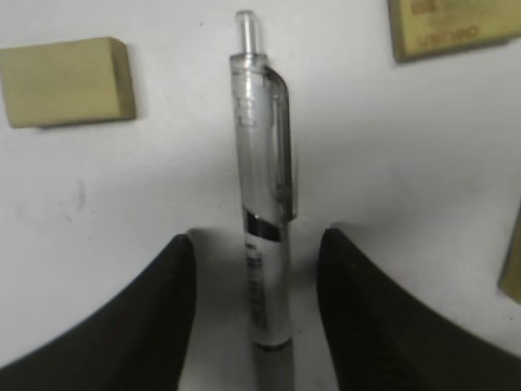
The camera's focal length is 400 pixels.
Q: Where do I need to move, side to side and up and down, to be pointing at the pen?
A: right: 0 cm; up: 2 cm
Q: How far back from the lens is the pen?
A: 11 cm
